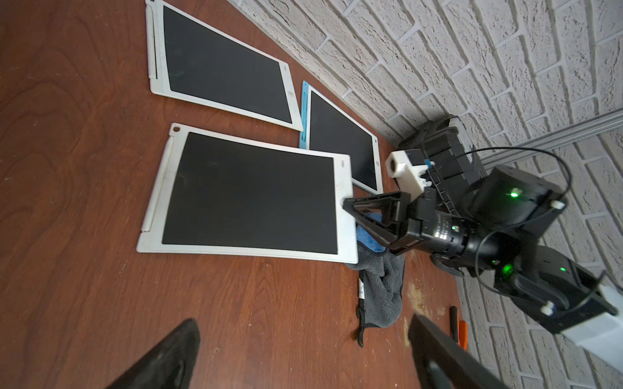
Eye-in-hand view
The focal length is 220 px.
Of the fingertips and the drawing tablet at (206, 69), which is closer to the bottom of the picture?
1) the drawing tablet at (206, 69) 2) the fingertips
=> 2)
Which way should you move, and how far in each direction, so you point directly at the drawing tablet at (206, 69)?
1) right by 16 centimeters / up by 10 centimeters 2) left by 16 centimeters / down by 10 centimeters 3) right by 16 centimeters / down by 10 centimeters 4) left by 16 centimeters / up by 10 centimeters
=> 4)
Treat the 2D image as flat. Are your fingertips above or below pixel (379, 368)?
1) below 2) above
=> 2)
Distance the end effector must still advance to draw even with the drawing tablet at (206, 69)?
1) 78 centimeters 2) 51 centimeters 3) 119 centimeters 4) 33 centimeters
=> 4)
